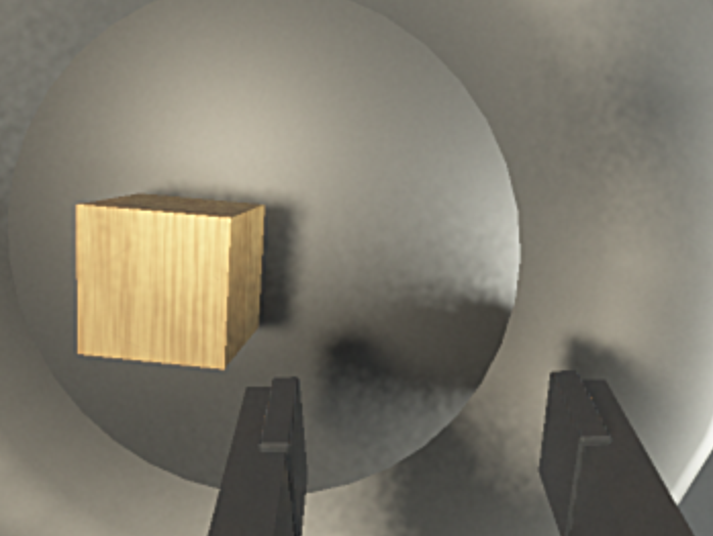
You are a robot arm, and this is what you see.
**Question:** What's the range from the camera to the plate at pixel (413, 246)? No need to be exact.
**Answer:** About 15cm.

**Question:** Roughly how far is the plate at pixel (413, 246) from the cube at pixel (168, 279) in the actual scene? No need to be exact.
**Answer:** About 6cm.

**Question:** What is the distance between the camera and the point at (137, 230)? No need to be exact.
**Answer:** About 12cm.

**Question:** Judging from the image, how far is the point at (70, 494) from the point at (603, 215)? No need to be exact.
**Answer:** About 14cm.

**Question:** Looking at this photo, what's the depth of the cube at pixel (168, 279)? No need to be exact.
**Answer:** About 13cm.

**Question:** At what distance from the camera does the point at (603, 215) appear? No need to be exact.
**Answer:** About 14cm.

